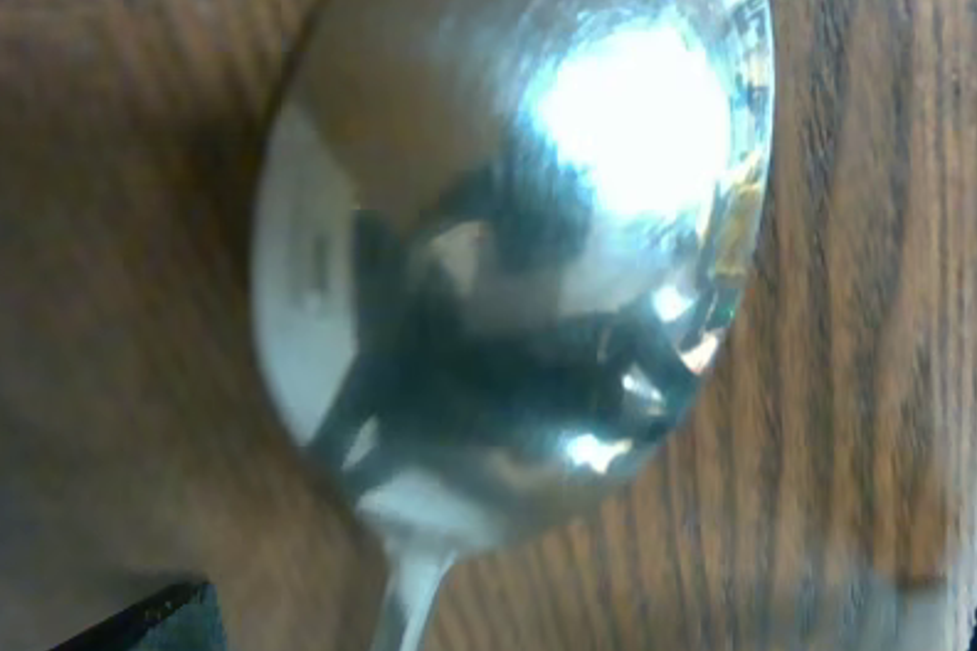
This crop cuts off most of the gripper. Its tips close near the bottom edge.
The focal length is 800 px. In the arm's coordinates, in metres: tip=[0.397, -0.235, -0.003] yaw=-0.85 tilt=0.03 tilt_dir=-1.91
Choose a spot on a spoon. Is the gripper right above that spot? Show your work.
Spoon: at (511, 191)
Going straight down, the gripper lands at: (588, 596)
Error right in the image: about -0.008 m
Error up in the image: about 0.053 m
Image right, in the arm's axes = (cos(yaw), sin(yaw)) = (cos(-0.85), sin(-0.85)) = (0.660, -0.751)
Image up, in the arm's axes = (-sin(yaw), cos(yaw)) = (0.751, 0.660)
Move = error right * image right + error up * image up = -0.008 * (0.660, -0.751) + 0.053 * (0.751, 0.660) = (0.035, 0.041) m
Target = tip + move = (0.397, -0.235) + (0.035, 0.041) = (0.432, -0.194) m
Length of the move = sqrt(0.035^2 + 0.041^2) = 0.054 m
Lined up (within 0.02 m)? 0.054 >= 0.02, so no
